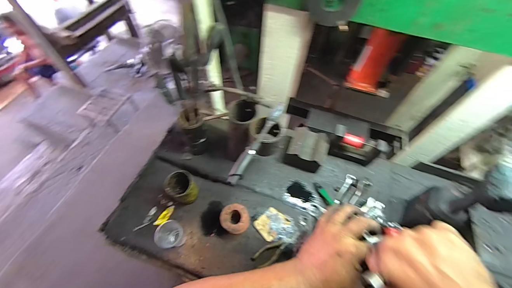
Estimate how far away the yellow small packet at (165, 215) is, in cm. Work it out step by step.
Edges: (173, 205), (156, 225)
True size ≈ 8.3 cm
Size in pixels = sqrt((173 - 156)^2 + (225 - 205)^2) = 26 px
Focal length ≈ 220 px
Depth = focal length * true size / size in pixels = 220 * 8.3 / 26 = 70.2 cm
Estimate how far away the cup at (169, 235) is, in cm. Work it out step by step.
Edges: (153, 237), (185, 237)
True size ≈ 9.1 cm
Size in pixels = 185 - 153 = 32 px
Depth = focal length * true size / size in pixels = 220 * 9.1 / 32 = 62.6 cm
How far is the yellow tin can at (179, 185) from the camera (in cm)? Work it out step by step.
Edges: (163, 187), (199, 187)
True size ≈ 11.1 cm
Size in pixels = 199 - 163 = 36 px
Depth = focal length * true size / size in pixels = 220 * 11.1 / 36 = 67.8 cm
